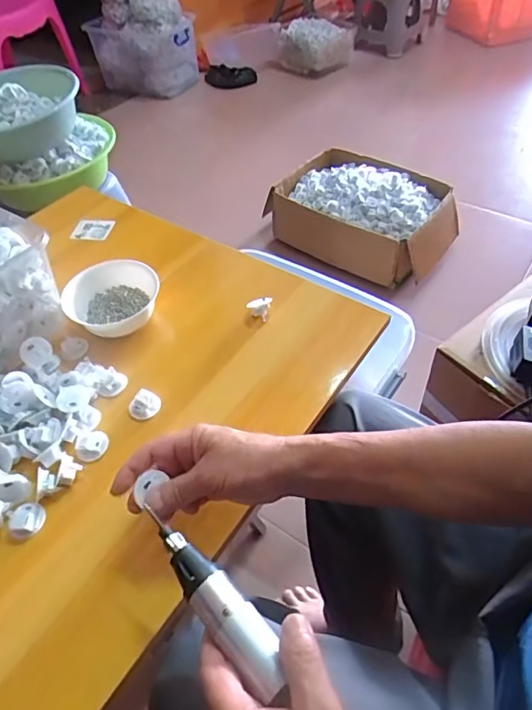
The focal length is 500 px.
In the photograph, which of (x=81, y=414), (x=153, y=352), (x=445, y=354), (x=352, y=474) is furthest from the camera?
(x=445, y=354)

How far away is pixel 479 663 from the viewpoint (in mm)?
418

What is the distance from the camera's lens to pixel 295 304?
0.64 meters

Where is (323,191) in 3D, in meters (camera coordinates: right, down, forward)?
(0.153, -0.433, 1.294)

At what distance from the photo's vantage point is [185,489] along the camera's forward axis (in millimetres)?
421

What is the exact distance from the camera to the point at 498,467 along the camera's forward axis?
39.5cm

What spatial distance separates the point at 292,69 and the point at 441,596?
1919 mm

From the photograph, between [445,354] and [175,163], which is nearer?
[445,354]

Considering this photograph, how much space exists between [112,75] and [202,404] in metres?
1.90

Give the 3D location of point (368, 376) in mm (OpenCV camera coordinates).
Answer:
(211, 44, 1024)

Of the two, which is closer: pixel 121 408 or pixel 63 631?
pixel 63 631

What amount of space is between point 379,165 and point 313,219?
24.5cm

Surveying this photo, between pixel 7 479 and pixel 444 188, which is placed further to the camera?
pixel 444 188

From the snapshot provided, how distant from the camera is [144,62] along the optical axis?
1868mm

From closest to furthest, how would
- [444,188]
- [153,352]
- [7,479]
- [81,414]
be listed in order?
[7,479]
[81,414]
[153,352]
[444,188]

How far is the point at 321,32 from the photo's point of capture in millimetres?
1753

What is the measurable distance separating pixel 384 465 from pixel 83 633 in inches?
11.05

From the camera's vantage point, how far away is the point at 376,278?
1240 millimetres

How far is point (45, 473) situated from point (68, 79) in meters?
0.90

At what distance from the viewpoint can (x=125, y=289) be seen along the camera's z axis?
65.9 cm

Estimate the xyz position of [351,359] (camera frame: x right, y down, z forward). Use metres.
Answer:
(0.102, 0.005, 0.591)

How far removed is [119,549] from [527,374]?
57.5cm

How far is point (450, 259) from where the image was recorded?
4.168 feet
